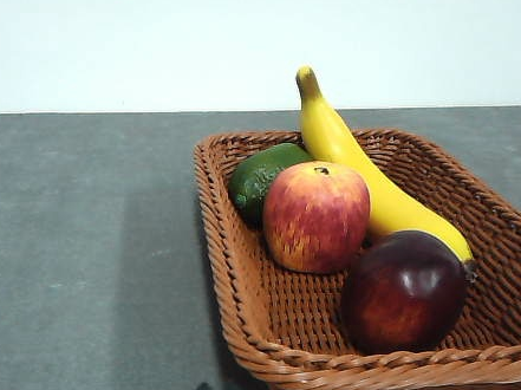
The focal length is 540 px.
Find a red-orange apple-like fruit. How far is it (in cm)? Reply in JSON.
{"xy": [316, 215], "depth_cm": 32.9}
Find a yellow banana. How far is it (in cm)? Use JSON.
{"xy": [329, 138], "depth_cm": 41.0}
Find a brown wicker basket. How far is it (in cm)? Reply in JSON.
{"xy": [514, 350], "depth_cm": 22.3}
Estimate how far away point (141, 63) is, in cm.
67.2
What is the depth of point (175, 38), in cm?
66.0
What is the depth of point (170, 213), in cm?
46.3
